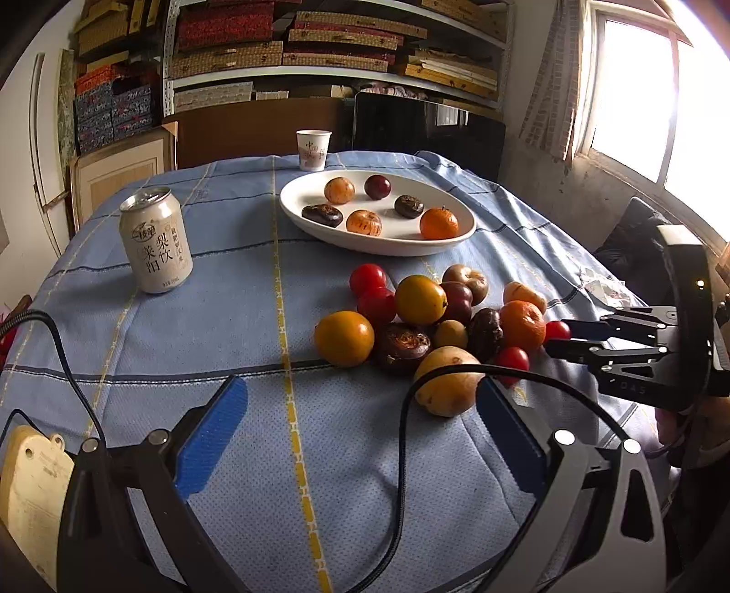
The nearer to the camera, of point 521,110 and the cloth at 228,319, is the cloth at 228,319.
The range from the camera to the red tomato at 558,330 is 20.4 centimetres.
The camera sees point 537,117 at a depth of 111.6 centimetres.
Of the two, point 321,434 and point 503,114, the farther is point 503,114.
